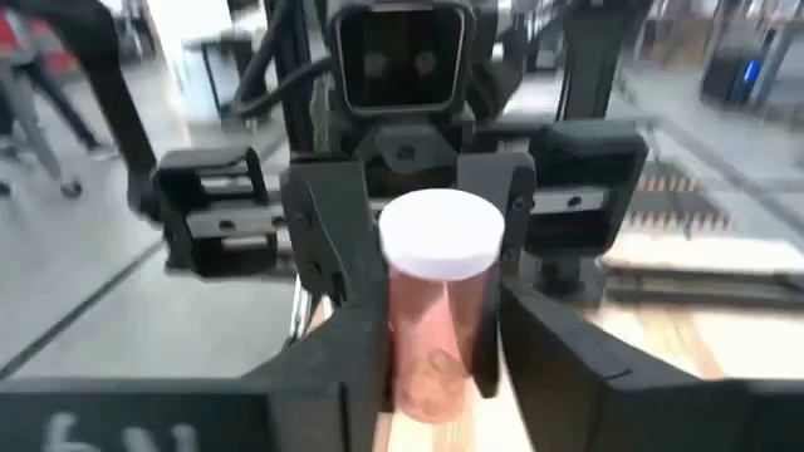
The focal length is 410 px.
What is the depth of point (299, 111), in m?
0.482
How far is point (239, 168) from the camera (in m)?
0.161
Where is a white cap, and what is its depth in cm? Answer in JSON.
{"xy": [442, 226], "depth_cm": 9.1}
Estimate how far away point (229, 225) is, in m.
0.168
